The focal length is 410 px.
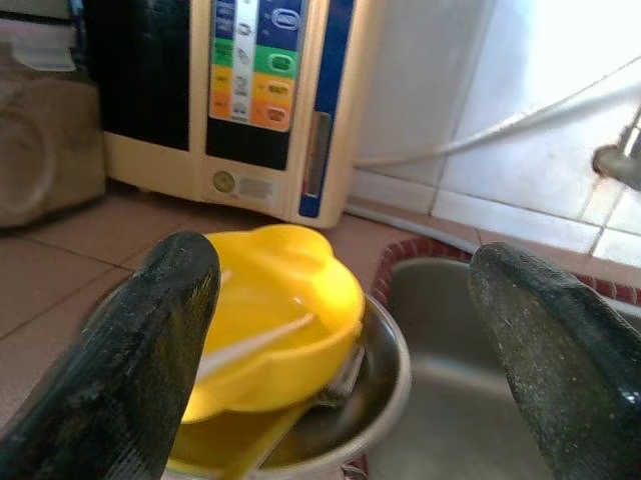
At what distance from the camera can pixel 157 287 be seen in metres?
0.071

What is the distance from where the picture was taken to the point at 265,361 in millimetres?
159

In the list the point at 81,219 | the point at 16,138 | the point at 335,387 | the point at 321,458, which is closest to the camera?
the point at 321,458

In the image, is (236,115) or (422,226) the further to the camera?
(422,226)

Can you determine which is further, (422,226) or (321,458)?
(422,226)

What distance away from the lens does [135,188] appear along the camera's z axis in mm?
412

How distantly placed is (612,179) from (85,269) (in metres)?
0.523

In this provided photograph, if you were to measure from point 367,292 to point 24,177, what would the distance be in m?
0.269

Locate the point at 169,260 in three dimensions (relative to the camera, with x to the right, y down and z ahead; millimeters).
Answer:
(-31, 4, 81)

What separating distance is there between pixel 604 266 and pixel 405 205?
0.237m

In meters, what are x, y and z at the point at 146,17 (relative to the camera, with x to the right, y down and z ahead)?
(-0.138, -0.173, 0.312)

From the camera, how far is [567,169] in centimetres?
44.9

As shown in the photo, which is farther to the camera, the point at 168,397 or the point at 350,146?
the point at 350,146

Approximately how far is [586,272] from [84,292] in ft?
1.564

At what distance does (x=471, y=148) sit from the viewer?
462 millimetres

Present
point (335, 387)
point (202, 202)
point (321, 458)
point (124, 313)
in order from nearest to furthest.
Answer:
1. point (124, 313)
2. point (321, 458)
3. point (335, 387)
4. point (202, 202)

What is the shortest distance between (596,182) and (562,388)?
0.472 metres

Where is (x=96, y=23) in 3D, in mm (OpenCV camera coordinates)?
(-183, -175, 324)

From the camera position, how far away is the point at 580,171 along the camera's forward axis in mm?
447

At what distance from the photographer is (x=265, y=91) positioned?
12.46 inches

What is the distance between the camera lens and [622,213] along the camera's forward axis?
45.5 cm

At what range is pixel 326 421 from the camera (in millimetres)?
196

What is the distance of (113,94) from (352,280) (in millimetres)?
272
